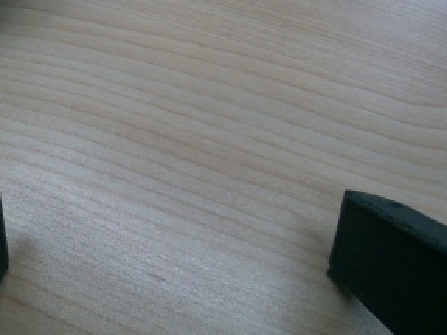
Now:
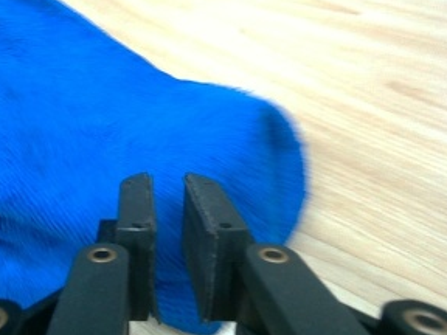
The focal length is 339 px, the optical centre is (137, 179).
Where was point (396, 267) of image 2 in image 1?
[144, 27]
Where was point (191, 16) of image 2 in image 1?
out of view
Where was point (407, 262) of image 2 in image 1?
[154, 22]
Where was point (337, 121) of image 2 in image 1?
out of view
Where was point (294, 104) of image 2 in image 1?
out of view
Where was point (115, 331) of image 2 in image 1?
on the gripper
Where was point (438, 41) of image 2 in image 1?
out of view
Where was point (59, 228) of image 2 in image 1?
out of view
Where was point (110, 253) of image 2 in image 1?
on the gripper
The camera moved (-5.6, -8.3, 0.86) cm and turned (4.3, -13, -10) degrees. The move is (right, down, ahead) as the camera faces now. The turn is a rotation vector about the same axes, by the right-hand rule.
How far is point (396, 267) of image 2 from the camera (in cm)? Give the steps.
In image 1: (144, 27)
Lens distortion: small
Without the rotation = (144, 27) rotated by (-4.3, 13, 10) degrees = (246, 62)
Parallax in y = 62 - 267 = -205 px
Pixels from centre = 62 - 179 = -117 px
Depth = (focal length · move down - pixels from centre · move ahead) / parallax = (339 · (-8.3) - (-117) · 0.86) / (-205) = (-2813.7 - (-100.62)) / (-205) = -2713.08 / (-205) = 13.2 cm
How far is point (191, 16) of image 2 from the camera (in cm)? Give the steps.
In image 1: out of view, so can't triangulate
Depth by eye ≈ 23.0 cm
